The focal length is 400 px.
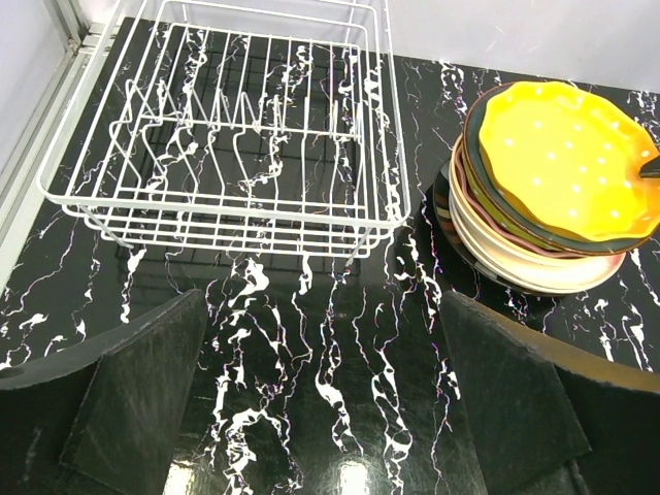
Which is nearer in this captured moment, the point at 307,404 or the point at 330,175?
the point at 307,404

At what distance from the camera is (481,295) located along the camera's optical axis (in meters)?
0.45

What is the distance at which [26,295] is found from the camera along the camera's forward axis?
38.2 centimetres

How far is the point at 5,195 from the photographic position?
45.2 centimetres

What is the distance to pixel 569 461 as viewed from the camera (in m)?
0.07

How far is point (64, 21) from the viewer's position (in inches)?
22.39

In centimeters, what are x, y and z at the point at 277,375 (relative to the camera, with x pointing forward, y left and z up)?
(38.1, 5.1, -11.8)

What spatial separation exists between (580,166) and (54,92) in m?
0.66

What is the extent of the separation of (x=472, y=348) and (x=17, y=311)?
16.68 inches

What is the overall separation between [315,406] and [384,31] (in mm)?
546

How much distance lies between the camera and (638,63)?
2.154 feet

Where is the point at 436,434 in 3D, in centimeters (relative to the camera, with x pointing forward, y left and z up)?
(37.6, -9.9, -17.2)

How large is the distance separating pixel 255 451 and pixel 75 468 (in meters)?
0.31

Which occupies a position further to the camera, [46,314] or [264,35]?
[264,35]

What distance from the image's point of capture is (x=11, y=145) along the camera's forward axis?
1.617 ft

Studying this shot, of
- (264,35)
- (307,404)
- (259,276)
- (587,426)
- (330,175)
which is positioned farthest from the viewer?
(264,35)

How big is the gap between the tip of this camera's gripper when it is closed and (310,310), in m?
0.27

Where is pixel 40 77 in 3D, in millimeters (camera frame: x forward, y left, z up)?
(543, 397, 237)

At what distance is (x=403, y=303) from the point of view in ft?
1.43

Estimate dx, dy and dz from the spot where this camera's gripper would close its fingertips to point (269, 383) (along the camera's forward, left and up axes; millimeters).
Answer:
(227, 56, -104)

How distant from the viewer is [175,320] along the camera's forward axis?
118mm

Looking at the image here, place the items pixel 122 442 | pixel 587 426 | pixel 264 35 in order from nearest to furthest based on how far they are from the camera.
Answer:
pixel 587 426
pixel 122 442
pixel 264 35

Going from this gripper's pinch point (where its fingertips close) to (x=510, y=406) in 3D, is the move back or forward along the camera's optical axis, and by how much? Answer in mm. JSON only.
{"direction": "back", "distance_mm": 54}

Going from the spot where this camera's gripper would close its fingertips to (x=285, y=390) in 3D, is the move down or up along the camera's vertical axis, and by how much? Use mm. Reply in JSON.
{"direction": "down", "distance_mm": 111}

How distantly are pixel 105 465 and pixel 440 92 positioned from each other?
64.5 cm
